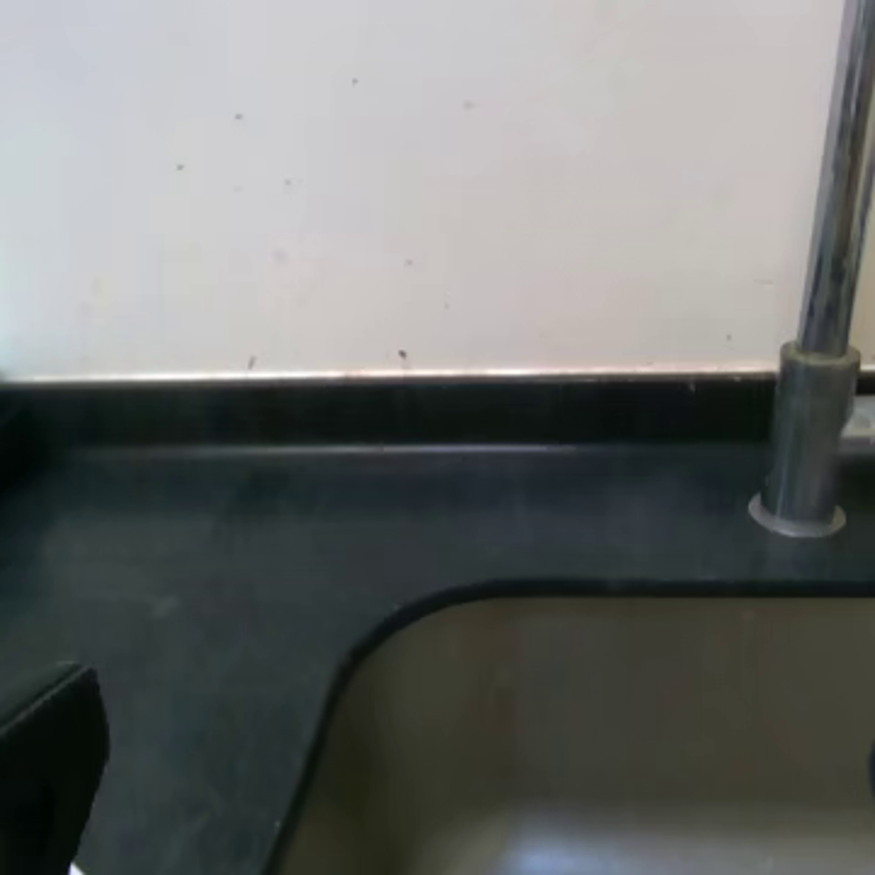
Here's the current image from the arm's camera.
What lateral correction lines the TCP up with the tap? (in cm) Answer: 14.7 cm to the right
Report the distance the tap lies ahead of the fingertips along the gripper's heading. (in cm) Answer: 28.3 cm
